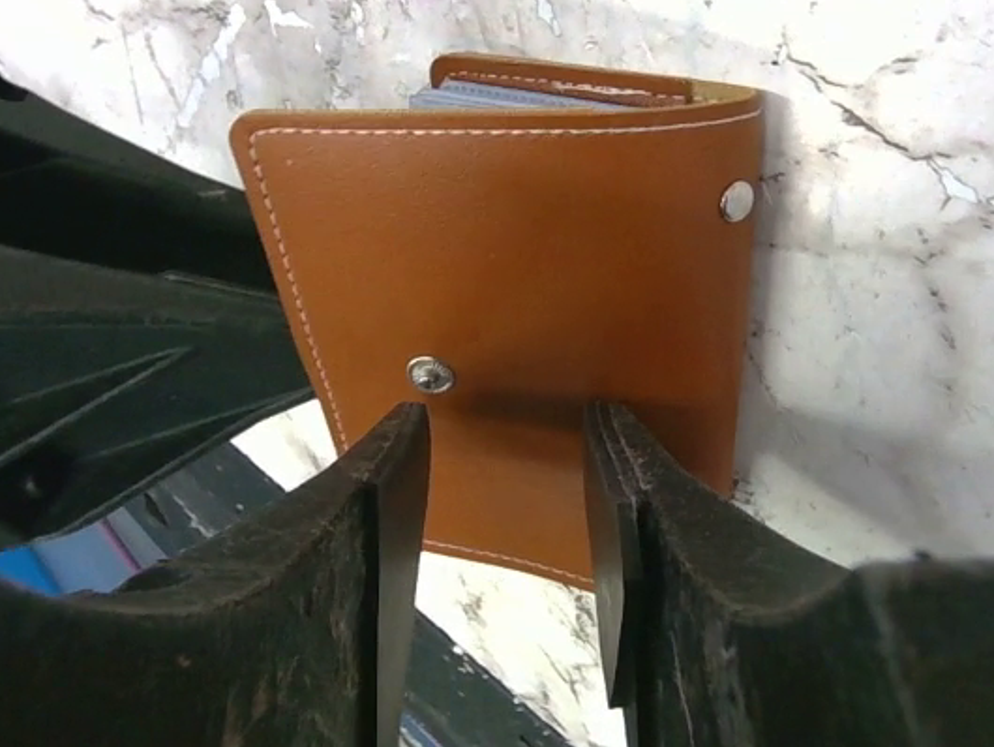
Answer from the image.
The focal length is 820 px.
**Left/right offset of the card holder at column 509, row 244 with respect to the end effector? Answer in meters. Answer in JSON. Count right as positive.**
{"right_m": 0.001}

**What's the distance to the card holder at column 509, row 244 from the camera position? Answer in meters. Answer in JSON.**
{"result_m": 0.129}

